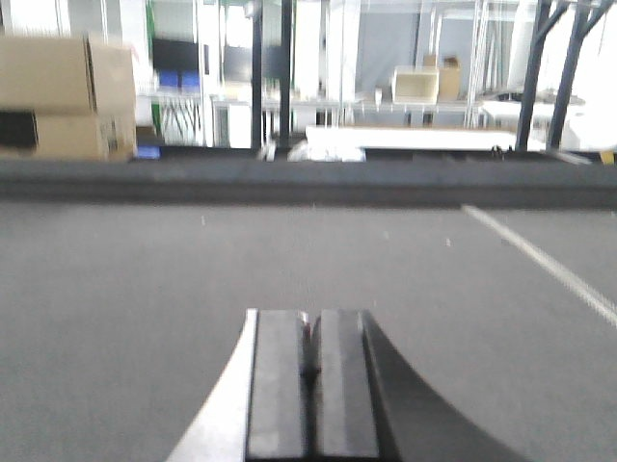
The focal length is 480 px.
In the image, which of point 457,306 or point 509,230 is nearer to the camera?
point 457,306

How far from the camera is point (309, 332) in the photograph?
105 mm

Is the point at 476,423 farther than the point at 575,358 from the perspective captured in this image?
No

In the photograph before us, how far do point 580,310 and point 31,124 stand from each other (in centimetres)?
94.4

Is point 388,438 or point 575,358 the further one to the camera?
point 575,358

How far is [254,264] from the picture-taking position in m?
0.64

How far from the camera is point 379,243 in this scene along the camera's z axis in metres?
0.72

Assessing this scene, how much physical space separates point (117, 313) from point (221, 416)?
0.47 meters

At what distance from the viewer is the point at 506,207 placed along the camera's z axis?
3.023 feet

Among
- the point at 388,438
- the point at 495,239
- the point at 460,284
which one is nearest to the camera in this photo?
the point at 388,438

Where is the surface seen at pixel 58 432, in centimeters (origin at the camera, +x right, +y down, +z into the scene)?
(-17.8, 15.6, 34.0)

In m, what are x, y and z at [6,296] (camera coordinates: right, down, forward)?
(-0.336, 0.092, 0.531)

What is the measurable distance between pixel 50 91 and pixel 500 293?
832 millimetres

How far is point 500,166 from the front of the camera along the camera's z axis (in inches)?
37.13

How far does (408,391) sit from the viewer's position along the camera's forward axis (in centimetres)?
8.5

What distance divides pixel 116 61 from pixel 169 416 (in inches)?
33.81

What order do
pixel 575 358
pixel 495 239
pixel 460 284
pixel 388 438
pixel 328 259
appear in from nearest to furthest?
pixel 388 438, pixel 575 358, pixel 460 284, pixel 328 259, pixel 495 239

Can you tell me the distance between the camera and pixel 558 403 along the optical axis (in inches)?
14.91

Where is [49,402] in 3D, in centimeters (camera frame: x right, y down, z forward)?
(-20.1, 14.6, 37.0)

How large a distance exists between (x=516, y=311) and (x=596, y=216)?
1.525ft

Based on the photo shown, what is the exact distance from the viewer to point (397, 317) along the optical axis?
1.661 ft

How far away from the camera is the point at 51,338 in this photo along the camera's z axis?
0.46 meters
